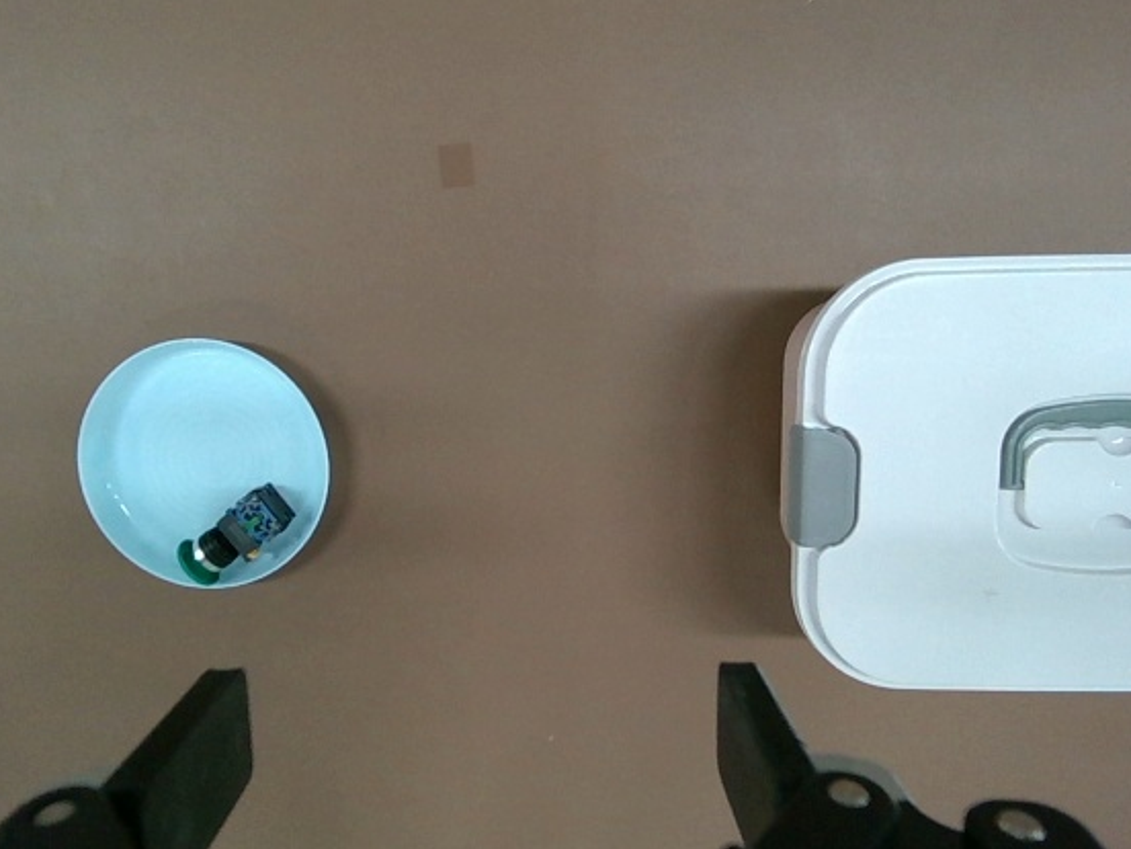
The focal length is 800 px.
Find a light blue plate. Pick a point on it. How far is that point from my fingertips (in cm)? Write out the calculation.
Where the fingertips would meet: at (489, 682), depth: about 16.4 cm
Light blue plate: at (193, 423), depth: about 58.4 cm
Ahead = object depth - fingertip depth = 58.4 - 16.4 = 42.0 cm
Right of the fingertips: about -24.5 cm
Down from the fingertips: about -3.2 cm
Straight-line distance = sqrt(ahead^2 + right^2 + down^2) = sqrt(42.0^2 + (-24.5)^2 + (-3.2)^2) = 48.7 cm
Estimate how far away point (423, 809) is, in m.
0.621
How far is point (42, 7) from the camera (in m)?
0.551
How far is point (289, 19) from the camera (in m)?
0.546
